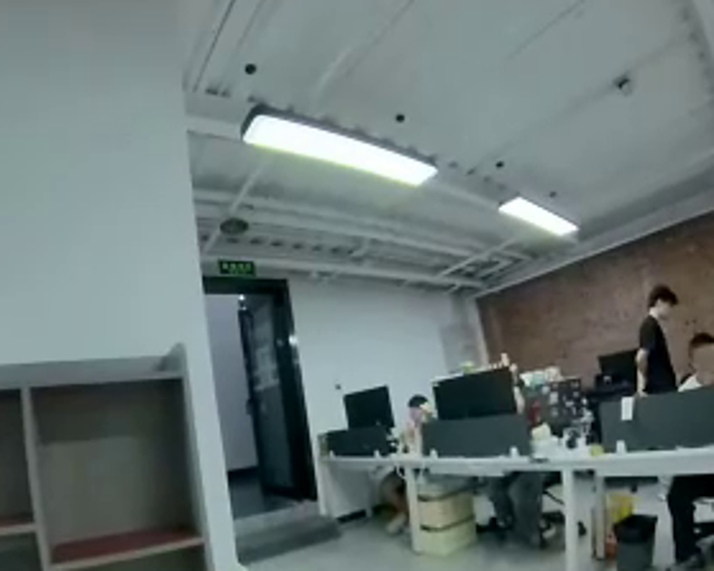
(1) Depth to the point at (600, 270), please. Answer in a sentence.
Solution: That's 4.37 metres.
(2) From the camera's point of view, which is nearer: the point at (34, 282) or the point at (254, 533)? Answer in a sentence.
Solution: That's the point at (34, 282).
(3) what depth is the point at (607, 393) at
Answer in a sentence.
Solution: Its depth is about 3.58 metres.
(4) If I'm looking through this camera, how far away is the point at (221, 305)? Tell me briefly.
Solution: Somewhere near 4.01 metres.
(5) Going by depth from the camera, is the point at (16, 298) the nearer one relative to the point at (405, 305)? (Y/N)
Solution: Y
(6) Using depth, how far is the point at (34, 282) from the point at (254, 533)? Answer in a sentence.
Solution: That's roughly 3.03 metres.
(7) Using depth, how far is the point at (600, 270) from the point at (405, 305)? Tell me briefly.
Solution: Somewhere around 2.26 metres.
